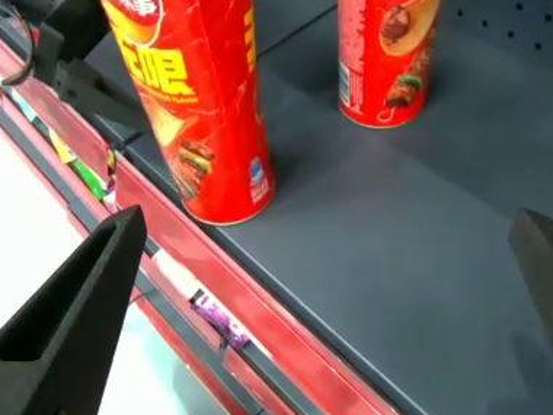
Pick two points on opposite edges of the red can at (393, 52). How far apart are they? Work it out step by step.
Real span ≈ 6.0 cm
Edges: (339, 52), (431, 52)
Span in pixels = 431 - 339 = 92 px
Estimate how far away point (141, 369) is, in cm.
120.8
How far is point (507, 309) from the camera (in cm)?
27.1
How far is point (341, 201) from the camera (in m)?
0.32
